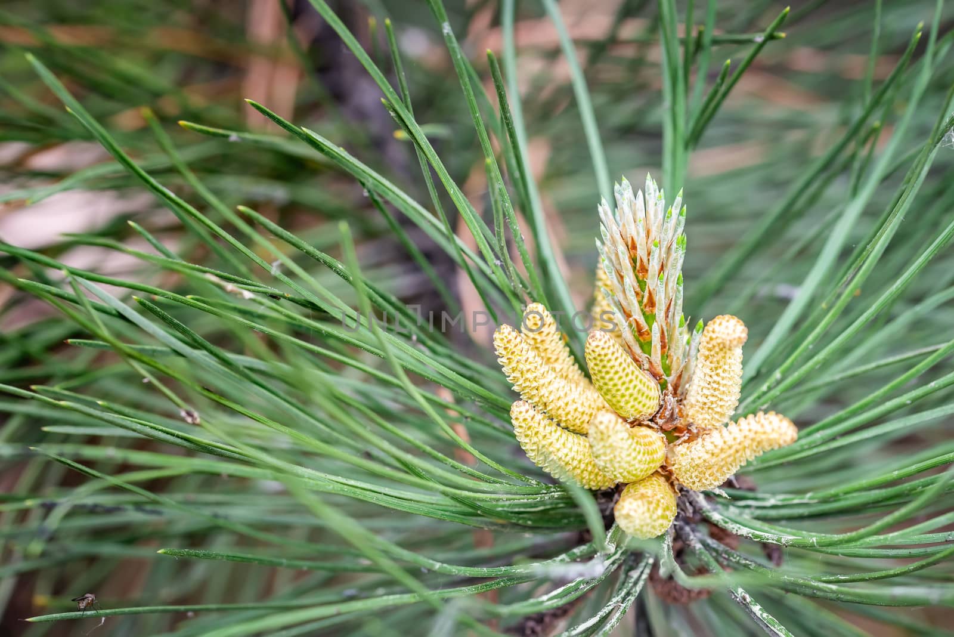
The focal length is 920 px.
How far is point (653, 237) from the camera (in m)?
0.17
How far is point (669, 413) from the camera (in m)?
0.18
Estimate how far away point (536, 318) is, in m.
0.17
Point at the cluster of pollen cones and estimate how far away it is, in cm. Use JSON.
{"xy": [637, 380], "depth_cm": 16.5}
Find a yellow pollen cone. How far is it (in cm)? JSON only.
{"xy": [729, 449], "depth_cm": 15.8}
